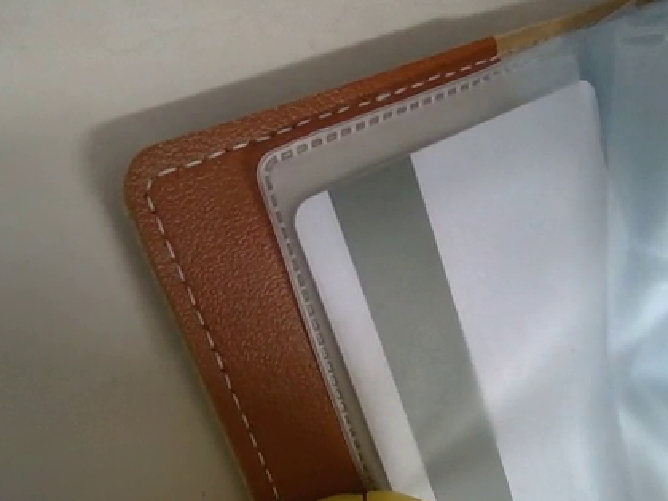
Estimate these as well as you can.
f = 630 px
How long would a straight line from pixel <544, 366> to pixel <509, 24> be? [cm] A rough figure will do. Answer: Approximately 6cm.
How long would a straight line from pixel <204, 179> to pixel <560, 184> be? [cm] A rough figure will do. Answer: Approximately 6cm.
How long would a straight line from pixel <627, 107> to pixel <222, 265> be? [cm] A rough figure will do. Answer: Approximately 8cm.
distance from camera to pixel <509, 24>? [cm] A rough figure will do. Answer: Approximately 11cm.
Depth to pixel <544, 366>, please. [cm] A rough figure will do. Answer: Approximately 10cm.
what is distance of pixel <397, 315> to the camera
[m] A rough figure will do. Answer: Approximately 0.09m.
